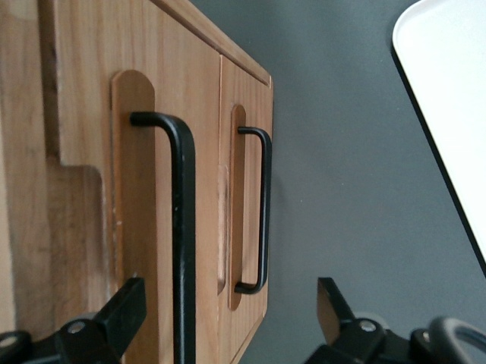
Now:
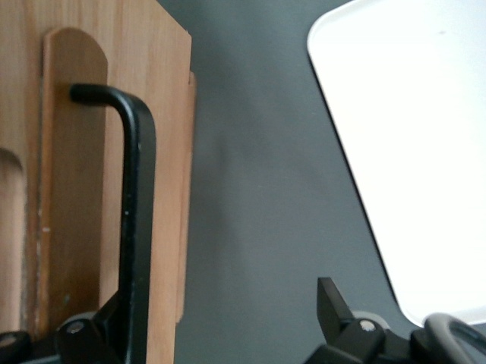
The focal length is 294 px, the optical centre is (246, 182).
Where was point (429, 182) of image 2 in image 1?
out of view
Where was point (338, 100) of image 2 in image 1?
[425, 93]
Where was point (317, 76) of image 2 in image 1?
[401, 70]
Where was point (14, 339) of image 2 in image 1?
on the gripper
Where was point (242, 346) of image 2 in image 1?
hidden
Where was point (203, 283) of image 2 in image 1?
[286, 277]
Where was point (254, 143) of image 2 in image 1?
[336, 141]
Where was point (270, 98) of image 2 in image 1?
[352, 95]
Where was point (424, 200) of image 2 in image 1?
out of view
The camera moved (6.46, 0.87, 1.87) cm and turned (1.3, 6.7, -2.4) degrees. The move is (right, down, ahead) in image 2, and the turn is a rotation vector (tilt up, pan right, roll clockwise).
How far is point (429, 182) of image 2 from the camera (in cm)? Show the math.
Same point in image 1: out of view, so can't triangulate
Depth: about 33.3 cm
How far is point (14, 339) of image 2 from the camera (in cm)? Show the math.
Same point in image 1: it moves with the camera, so can't triangulate
Depth: about 9.1 cm
